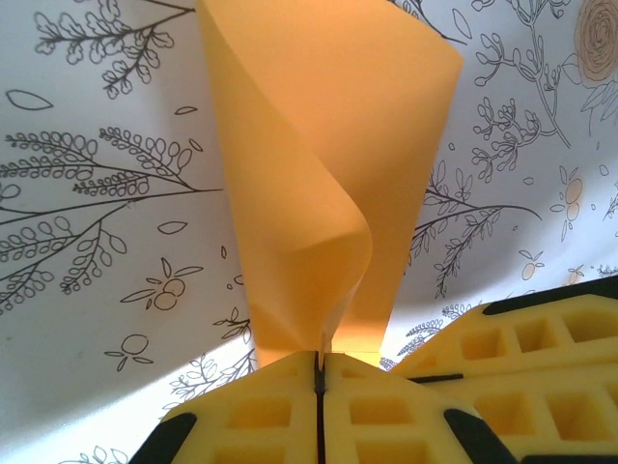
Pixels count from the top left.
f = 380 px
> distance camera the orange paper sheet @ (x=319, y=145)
I'd estimate 10.0 cm.
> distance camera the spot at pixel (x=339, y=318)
I'd estimate 11.6 cm.
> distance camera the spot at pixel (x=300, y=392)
I'd estimate 6.9 cm.
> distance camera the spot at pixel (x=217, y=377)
I'd estimate 10.5 cm.
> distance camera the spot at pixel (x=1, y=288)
I'd estimate 7.7 cm.
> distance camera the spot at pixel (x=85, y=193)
I'd estimate 8.0 cm.
